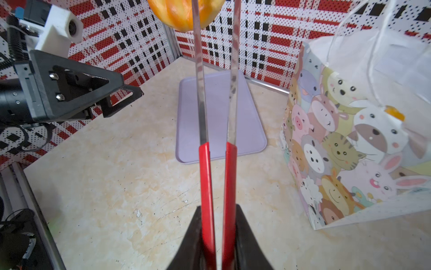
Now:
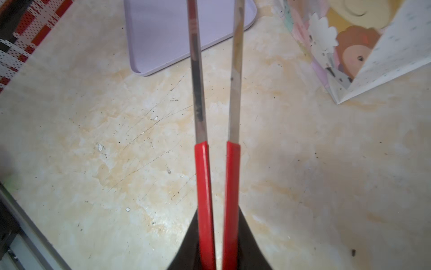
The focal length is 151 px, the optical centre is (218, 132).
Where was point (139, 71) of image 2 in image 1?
[180, 159]
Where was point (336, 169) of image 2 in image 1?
out of view
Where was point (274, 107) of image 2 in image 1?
[271, 219]
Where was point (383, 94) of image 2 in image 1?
[343, 231]
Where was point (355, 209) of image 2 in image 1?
out of view
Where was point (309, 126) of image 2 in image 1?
[294, 242]
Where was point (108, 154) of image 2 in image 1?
[143, 222]
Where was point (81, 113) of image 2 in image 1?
[128, 178]
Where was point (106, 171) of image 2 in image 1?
[139, 236]
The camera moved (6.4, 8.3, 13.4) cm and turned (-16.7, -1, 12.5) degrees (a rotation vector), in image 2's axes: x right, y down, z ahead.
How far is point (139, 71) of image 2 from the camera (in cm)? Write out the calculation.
Same point in image 1: (180, 159)
Lens distortion: small, but non-square pixels can throw off triangulation
Estimated depth: about 31.2 cm
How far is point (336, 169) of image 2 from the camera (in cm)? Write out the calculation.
Same point in image 1: out of view, so can't triangulate
Estimated depth: about 18.8 cm
